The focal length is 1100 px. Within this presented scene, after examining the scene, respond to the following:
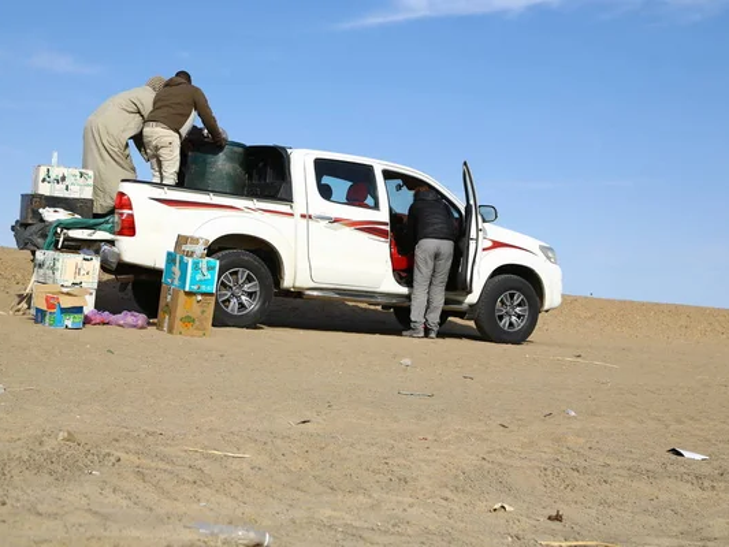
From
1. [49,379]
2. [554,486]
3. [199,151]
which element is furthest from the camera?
[199,151]

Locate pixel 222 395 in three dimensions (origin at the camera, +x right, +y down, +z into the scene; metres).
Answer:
(-0.97, 0.83, 7.47)

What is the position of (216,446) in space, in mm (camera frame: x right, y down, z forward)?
(-768, 900, 5714)

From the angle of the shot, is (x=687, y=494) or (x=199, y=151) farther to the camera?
(x=199, y=151)

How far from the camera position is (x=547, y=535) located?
479cm

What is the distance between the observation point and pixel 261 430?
6.39 m

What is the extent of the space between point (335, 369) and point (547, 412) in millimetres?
2117

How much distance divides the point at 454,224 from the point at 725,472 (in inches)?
258

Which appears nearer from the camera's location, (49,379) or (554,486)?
(554,486)

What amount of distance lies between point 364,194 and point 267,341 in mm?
2525

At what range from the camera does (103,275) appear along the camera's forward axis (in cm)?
1559

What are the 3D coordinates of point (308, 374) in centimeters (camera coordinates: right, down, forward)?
(-46, 83, 903)

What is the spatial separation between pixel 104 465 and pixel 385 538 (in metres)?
1.40

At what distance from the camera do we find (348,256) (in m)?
12.2

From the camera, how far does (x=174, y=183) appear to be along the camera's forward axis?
11947 mm

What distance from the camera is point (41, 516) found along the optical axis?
408 centimetres

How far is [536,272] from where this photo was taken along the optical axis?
43.9ft

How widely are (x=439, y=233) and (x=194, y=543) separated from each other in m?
8.60

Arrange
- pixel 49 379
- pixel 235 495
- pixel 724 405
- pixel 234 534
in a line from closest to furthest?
pixel 234 534, pixel 235 495, pixel 49 379, pixel 724 405

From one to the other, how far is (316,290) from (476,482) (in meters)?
6.67

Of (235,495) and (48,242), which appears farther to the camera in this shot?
(48,242)

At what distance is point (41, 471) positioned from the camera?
15.6 ft

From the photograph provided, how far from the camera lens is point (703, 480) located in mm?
6086
